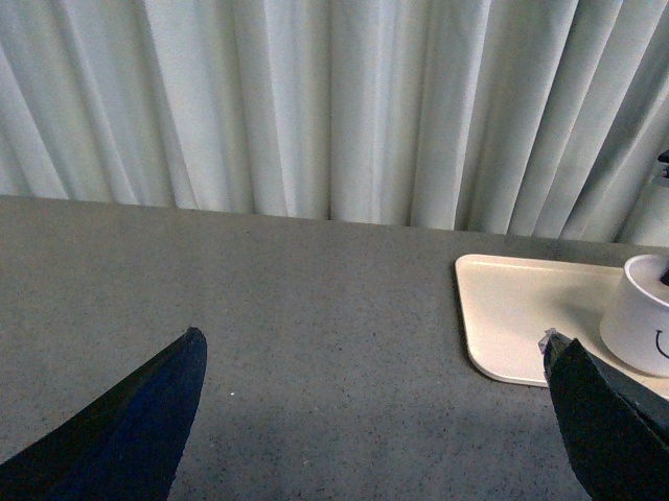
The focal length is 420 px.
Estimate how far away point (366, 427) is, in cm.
35.5
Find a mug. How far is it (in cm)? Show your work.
Location: (639, 329)
Opposite edges: (633, 257), (633, 367)
Apparent size = 367 − 257 = 110 px
True size ≈ 10.9 cm
Distance = focal length × true size / apparent size = 420 × 10.9 / 110 = 41.6 cm
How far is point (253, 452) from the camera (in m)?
0.332
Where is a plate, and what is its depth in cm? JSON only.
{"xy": [511, 313], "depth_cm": 49.3}
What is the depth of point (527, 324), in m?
0.477
